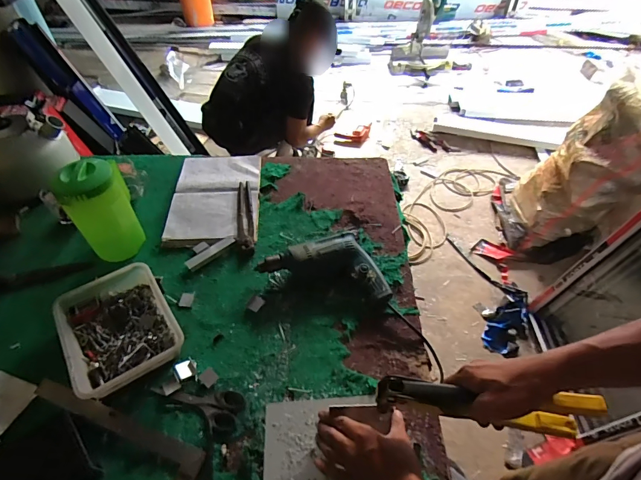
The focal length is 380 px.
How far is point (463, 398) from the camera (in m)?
0.45
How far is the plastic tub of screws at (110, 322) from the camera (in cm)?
66.4
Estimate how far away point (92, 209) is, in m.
0.72
